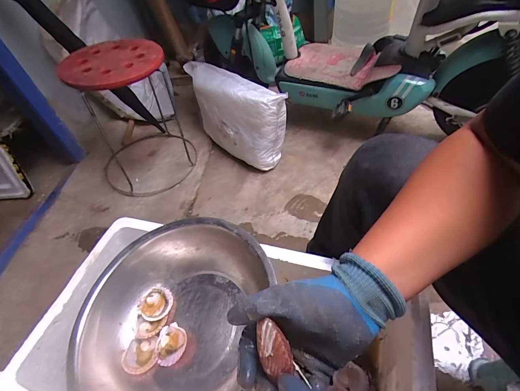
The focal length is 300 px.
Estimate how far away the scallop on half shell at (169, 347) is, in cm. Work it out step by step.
Endpoints: (176, 322), (165, 367)
True size ≈ 8.7 cm
Size in the image = sqrt((176 - 165)^2 + (367 - 322)^2) = 46 px
Depth = focal length * true size / size in the image = 300 * 8.7 / 46 = 56.7 cm
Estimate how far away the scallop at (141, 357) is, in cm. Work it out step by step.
Endpoints: (137, 339), (137, 374)
True size ≈ 6.9 cm
Size in the image = 374 - 339 = 35 px
Depth = focal length * true size / size in the image = 300 * 6.9 / 35 = 59.1 cm
